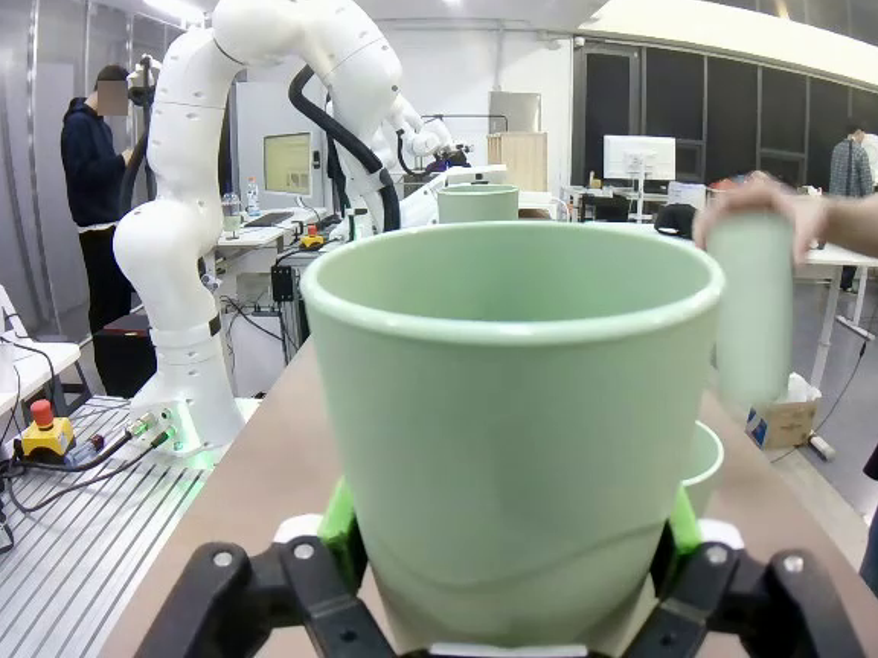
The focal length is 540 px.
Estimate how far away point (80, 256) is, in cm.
328.8
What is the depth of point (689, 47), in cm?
471.8
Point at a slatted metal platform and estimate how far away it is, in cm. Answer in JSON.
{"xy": [60, 590], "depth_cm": 47.2}
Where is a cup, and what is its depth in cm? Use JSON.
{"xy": [511, 395], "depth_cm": 7.2}
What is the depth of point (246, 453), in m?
0.564
